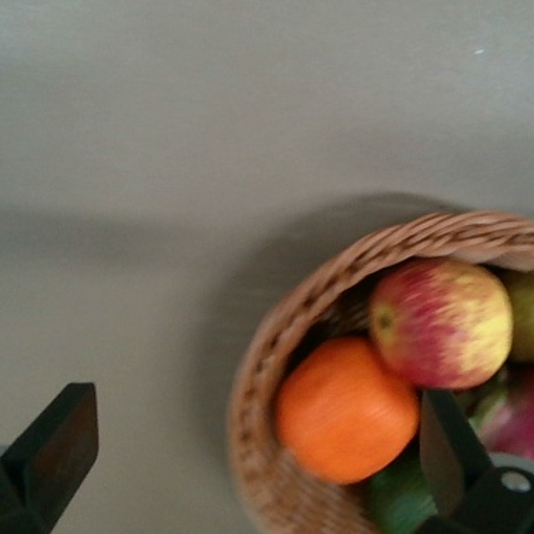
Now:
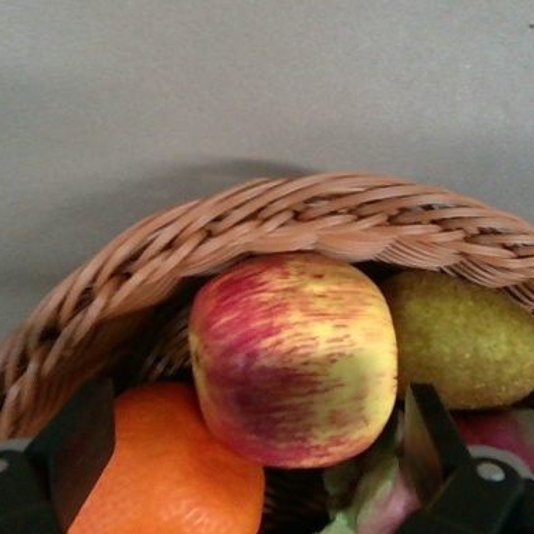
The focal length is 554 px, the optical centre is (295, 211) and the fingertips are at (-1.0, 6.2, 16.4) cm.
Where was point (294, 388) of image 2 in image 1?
[452, 339]
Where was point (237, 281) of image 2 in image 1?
[415, 274]
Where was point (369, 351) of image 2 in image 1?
[497, 318]
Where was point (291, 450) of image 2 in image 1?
[445, 377]
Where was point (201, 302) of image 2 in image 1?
[390, 285]
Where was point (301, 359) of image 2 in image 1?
[457, 322]
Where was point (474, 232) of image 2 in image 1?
out of view
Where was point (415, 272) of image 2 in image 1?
[516, 272]
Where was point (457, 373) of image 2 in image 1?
out of view
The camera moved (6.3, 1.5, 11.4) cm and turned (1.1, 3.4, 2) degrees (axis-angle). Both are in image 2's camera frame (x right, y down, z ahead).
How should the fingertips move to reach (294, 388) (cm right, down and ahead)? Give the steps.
Same point in image 1: (452, 339)
Lens distortion: small
With the camera's turn undone = (452, 339) rotated by (-1.1, -3.4, -2) degrees = (422, 343)
Disparity in x = 422 − 294 = 128 px
Pixels from centre = 422 − 295 = 127 px
Depth = (focal length × move right − pixels from centre × move ahead) / disparity = (554 × 6.3 − 127 × 11.4) / 128 = (3490.2 − 1447.8) / 128 = 2042.4 / 128 = 16.0 cm
Right of the camera = (x − centre x) × depth / focal length = (294 − 295) × 16.0 / 554 = 0.0 cm
Down from the camera = (y − centre y) × depth / focal length = (388 − 211) × 16.0 / 554 = 5.1 cm
From the fingertips = (right, down, depth) − fingertips = (0.0, 5.1, 16.0) − (-1.0, 6.2, 16.4) = (1.0, -1.1, -0.4) cm
Between the fingers? maybe
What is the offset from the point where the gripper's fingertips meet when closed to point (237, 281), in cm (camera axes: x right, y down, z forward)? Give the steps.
Same point in image 1: (415, 274)
Lens distortion: small
With the camera's turn undone = (415, 274) rotated by (-1.1, -3.4, -2) degrees = (383, 280)
Disparity in x = 383 − 237 = 146 px
Pixels from centre = 383 − 295 = 88 px
Depth = (focal length × move right − pixels from centre × move ahead) / disparity = (554 × 6.3 − 88 × 11.4) / 146 = (3490.2 − 1003.2) / 146 = 2487 / 146 = 17.0 cm
Right of the camera = (x − centre x) × depth / focal length = (237 − 295) × 17.0 / 554 = -1.8 cm
Down from the camera = (y − centre y) × depth / focal length = (281 − 211) × 17.0 / 554 = 2.1 cm
From the fingertips = (right, down, depth) − fingertips = (-1.8, 2.1, 17.0) − (-1.0, 6.2, 16.4) = (-0.8, -4.1, 0.6) cm
Between the fingers? no
